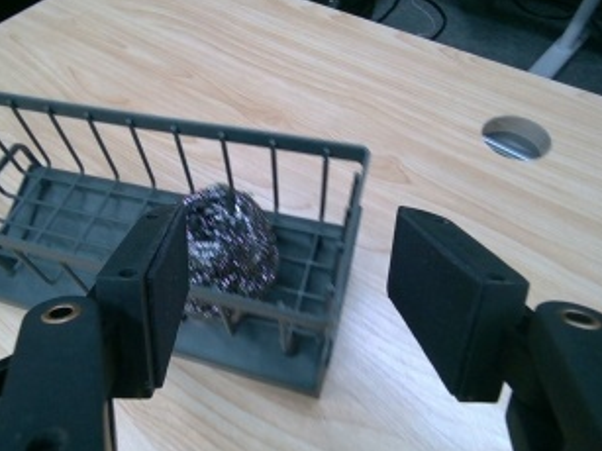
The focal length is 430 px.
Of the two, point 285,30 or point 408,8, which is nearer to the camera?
point 285,30

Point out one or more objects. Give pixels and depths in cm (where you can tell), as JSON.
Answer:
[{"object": "grey wire basket", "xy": [83, 126]}, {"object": "tight ball", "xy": [230, 246], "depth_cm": 18.3}]

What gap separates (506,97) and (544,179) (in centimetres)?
9.2

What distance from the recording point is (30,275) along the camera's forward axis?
0.26 m

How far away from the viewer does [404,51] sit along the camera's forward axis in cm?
42.0

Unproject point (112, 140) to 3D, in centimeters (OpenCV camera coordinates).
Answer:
(-16.4, -7.4, 35.5)

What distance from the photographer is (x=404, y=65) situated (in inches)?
16.05

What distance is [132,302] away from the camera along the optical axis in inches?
2.70

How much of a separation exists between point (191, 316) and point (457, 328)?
0.19 metres

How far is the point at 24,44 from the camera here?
0.44 metres

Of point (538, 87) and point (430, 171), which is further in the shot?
point (538, 87)

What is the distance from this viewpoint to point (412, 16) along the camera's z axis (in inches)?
63.50

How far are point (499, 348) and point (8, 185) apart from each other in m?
0.38

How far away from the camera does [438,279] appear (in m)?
0.09

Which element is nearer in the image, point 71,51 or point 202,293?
point 202,293

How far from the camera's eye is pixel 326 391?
239 millimetres

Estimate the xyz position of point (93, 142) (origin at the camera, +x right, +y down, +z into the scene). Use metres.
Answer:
(-0.182, -0.073, 0.354)

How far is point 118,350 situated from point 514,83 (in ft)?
1.35
